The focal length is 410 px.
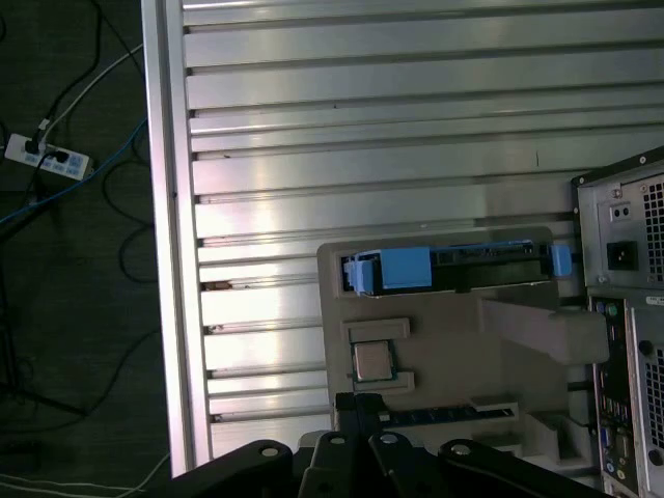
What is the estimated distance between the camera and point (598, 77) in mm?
390

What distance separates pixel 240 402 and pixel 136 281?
95.9 centimetres

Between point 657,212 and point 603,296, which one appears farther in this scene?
point 603,296

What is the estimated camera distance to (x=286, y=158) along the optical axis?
0.382 m

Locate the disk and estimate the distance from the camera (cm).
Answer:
(457, 269), 22.3 cm

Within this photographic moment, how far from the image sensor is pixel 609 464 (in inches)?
14.01

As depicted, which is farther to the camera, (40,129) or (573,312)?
(40,129)

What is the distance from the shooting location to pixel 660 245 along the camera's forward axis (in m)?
0.305

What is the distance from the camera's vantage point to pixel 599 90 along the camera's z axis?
1.282 feet

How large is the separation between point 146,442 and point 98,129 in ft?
3.065

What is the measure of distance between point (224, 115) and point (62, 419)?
47.50 inches

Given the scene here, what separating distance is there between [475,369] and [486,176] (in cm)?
17.9

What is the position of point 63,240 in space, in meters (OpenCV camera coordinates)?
(-0.780, -0.040, 1.197)

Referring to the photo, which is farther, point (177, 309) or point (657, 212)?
point (177, 309)

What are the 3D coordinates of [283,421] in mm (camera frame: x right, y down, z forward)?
(-42, 153, 373)

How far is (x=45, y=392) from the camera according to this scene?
3.865 ft

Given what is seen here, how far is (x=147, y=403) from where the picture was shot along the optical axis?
1.187m

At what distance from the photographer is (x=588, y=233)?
1.228ft
